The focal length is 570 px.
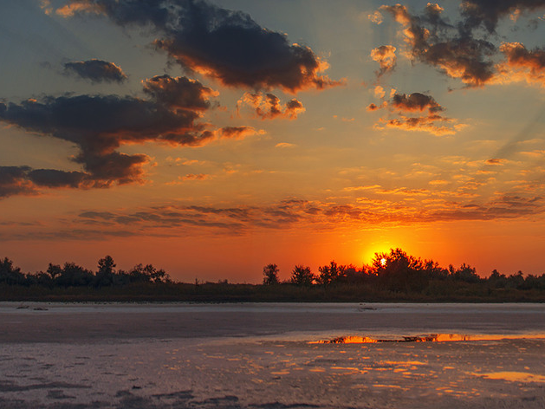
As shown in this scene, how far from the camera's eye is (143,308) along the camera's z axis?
3242cm

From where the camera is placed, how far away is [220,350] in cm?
1406

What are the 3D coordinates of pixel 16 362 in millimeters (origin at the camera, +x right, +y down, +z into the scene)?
(-5088, 3144, 11436)

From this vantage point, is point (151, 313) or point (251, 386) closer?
point (251, 386)

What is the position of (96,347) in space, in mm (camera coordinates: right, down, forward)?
(-4318, 3530, 14115)

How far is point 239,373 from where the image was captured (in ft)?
35.0

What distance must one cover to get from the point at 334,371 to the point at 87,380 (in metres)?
4.50

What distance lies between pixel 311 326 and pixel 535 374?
38.0ft

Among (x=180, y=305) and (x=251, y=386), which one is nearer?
(x=251, y=386)

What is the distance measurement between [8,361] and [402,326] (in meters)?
15.0

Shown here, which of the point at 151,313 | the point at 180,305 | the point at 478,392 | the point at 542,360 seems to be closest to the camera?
the point at 478,392

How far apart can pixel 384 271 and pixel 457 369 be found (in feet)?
167

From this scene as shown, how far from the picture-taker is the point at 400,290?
56.7 metres

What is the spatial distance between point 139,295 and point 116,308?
14165 millimetres

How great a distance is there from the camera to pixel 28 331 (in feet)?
58.8

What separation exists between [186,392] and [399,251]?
182 ft

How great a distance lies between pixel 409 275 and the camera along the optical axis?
2341 inches

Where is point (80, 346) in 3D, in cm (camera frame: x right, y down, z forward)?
(-482, 356, 1440)

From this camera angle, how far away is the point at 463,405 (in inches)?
318

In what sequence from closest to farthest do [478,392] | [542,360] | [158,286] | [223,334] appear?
[478,392], [542,360], [223,334], [158,286]

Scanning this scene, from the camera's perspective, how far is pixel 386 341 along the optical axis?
54.4 feet

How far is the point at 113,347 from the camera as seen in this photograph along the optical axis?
1438cm
